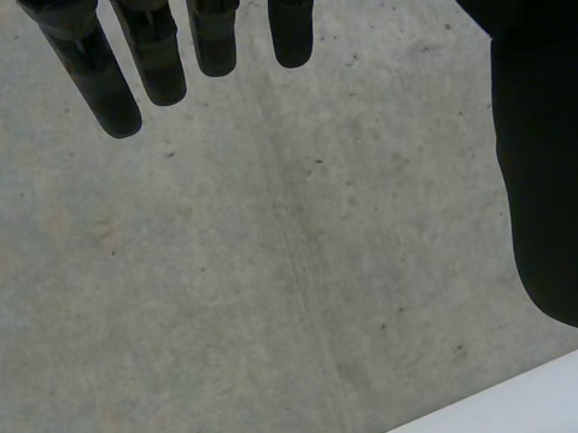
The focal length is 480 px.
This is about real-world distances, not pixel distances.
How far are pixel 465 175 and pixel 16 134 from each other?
0.675 m

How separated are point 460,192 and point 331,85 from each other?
27.5cm

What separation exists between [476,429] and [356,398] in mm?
173

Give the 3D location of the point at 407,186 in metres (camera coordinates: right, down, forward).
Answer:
(0.191, -0.048, 0.759)

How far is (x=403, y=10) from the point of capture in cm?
79.7

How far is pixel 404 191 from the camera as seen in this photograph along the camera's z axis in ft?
2.485

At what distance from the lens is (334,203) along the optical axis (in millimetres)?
732

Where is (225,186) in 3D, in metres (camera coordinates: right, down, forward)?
(-0.093, -0.044, 0.701)

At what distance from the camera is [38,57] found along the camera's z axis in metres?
0.672

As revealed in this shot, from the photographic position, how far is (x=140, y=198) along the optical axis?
0.676 m

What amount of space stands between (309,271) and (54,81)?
1.468 ft

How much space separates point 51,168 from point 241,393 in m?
0.409

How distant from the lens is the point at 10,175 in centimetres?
64.7

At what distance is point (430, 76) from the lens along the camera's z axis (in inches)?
31.17

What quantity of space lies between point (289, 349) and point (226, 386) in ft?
0.340

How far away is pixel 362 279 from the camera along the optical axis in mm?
726

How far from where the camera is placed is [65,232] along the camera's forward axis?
651mm

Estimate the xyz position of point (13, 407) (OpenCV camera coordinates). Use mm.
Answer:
(-358, 249, 613)
